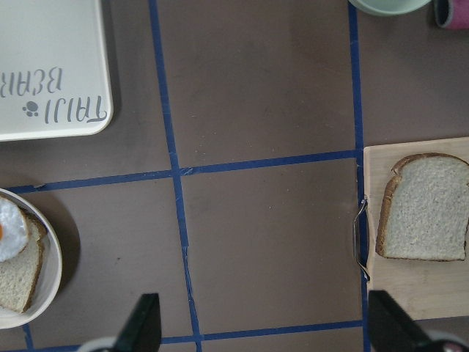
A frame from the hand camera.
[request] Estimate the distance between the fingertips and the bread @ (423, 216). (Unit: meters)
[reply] about 0.337 meters
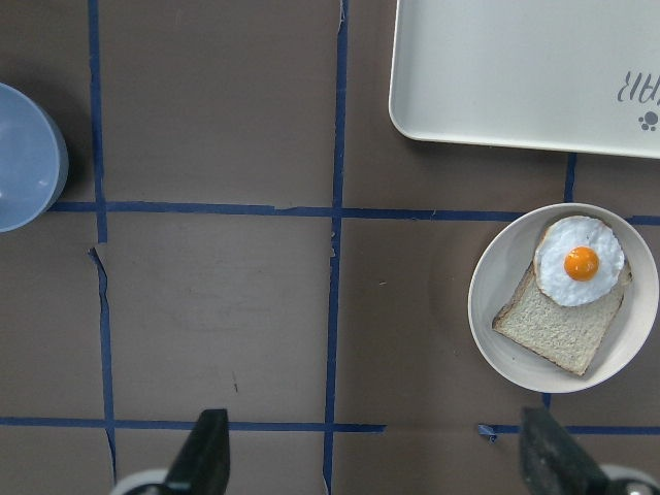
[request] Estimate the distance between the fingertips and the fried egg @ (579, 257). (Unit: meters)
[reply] about 0.393 meters
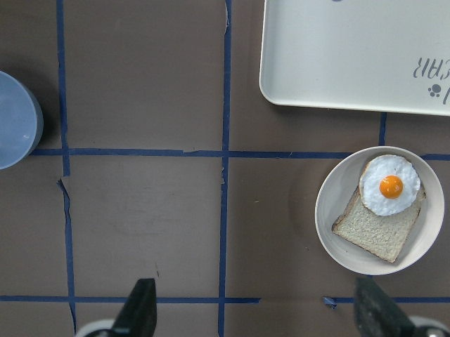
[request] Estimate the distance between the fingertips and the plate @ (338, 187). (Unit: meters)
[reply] about 0.378 meters
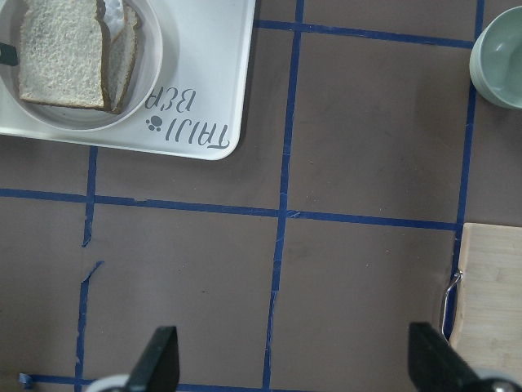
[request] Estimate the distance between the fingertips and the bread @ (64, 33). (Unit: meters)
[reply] about 0.436 meters
